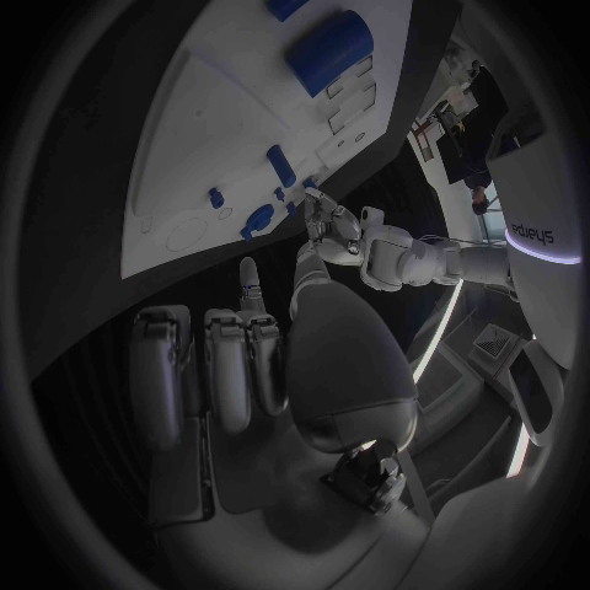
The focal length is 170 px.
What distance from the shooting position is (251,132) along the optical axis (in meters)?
0.114

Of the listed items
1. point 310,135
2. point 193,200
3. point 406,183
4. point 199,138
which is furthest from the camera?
point 406,183

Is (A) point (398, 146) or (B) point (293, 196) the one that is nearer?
(B) point (293, 196)

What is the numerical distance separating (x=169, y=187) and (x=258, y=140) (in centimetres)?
8.7

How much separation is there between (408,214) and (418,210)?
17.5 cm

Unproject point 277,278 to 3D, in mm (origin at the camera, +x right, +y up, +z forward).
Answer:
(-72, 67, 859)

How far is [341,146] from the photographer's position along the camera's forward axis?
242 mm

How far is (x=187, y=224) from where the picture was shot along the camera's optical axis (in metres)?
0.182

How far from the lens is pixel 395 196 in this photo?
1.264 metres

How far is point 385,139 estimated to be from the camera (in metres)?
0.326

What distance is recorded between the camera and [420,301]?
3.845 feet

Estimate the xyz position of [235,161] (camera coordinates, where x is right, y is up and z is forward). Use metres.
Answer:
(-0.053, 0.102, 0.133)

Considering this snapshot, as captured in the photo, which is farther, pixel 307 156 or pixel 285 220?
pixel 285 220

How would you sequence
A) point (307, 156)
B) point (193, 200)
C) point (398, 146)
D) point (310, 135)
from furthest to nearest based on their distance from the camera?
1. point (398, 146)
2. point (307, 156)
3. point (310, 135)
4. point (193, 200)

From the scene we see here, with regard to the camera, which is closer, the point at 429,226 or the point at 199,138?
the point at 199,138

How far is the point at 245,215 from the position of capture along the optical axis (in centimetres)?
28.1

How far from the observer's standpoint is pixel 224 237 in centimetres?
29.8

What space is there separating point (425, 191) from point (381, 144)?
162.4cm

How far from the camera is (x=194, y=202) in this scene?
141 millimetres

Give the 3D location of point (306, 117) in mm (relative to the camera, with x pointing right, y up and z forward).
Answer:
(18, 162, 147)

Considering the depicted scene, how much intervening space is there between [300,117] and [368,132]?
185 mm

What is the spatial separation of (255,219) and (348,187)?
486 millimetres

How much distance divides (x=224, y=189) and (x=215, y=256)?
0.227 meters
